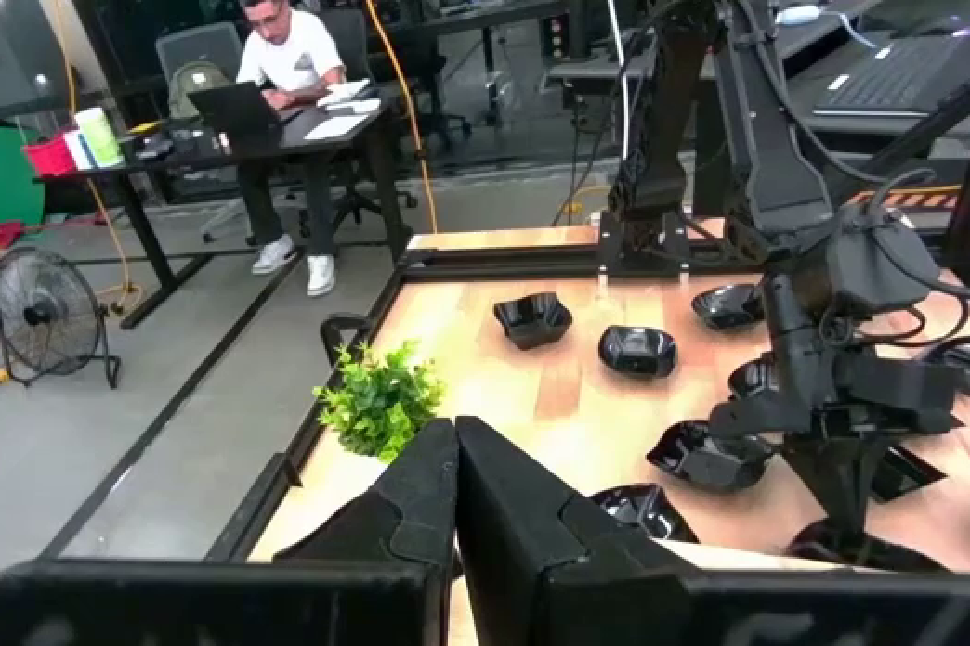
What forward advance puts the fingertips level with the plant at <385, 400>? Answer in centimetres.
Looks like 40.0cm.

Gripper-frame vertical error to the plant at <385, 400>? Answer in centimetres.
Move 18.2cm down.

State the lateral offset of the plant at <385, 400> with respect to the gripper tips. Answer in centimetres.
Probably 2.2cm to the left.

